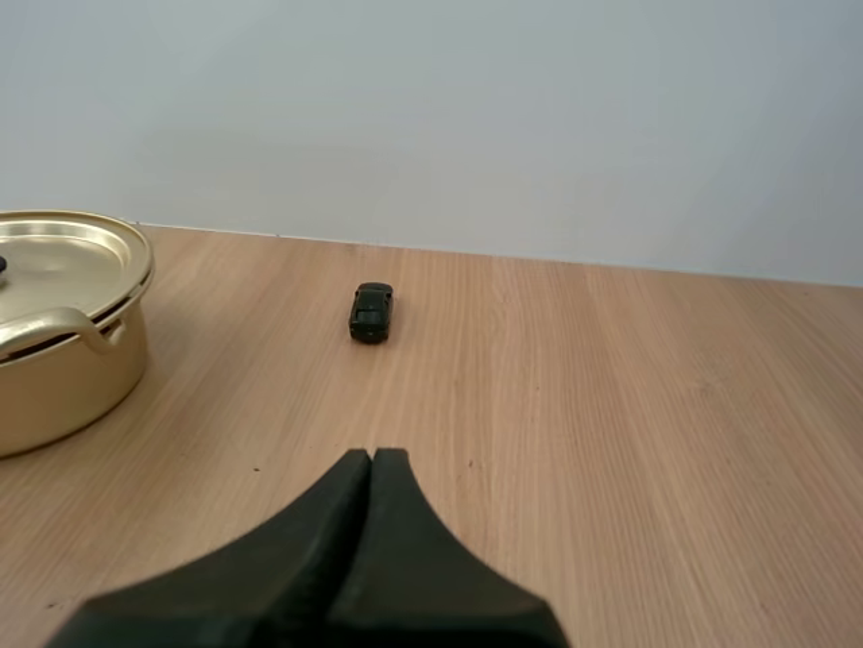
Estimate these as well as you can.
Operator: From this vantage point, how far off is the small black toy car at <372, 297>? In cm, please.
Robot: 38.0
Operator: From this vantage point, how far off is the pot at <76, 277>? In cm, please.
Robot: 28.3
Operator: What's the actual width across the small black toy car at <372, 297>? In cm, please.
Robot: 2.7
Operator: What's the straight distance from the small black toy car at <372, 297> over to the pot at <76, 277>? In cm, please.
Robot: 18.0
